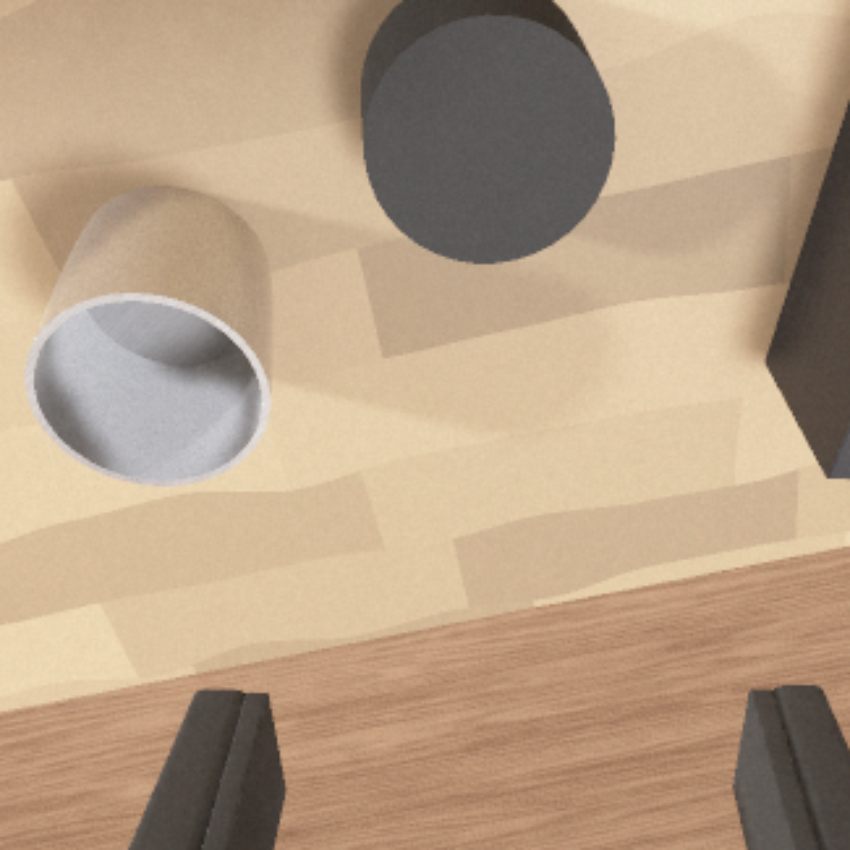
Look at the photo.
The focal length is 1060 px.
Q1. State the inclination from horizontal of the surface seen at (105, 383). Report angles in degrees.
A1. Approx. 88 deg.

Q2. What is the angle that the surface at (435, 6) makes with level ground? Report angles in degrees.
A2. Approx. 90 deg.

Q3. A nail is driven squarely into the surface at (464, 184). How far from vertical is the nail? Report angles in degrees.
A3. Approx. 0 deg.

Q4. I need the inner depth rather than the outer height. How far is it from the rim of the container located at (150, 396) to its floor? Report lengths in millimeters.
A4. Approx. 47 mm.

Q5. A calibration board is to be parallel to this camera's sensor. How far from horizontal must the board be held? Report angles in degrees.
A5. Approx. 37 deg.

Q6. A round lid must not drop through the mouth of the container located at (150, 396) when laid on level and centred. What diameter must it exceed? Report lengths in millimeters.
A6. Approx. 48 mm.

